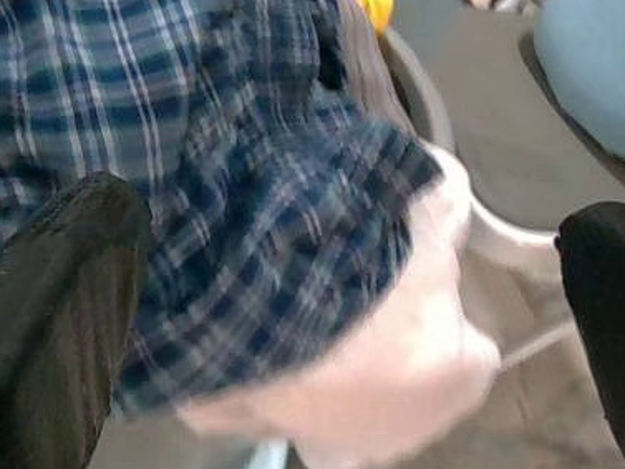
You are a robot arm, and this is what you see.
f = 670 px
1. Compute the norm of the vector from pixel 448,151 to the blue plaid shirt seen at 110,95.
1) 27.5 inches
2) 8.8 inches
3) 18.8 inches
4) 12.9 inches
2
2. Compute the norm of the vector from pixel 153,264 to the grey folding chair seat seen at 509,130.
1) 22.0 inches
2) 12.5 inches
1
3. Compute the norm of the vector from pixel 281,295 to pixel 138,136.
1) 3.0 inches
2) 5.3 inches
1
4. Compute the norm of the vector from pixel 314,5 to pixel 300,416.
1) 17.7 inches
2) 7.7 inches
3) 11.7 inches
2
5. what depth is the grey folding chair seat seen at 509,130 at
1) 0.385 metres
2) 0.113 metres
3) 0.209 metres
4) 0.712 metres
4
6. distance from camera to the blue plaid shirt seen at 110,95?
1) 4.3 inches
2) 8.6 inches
2
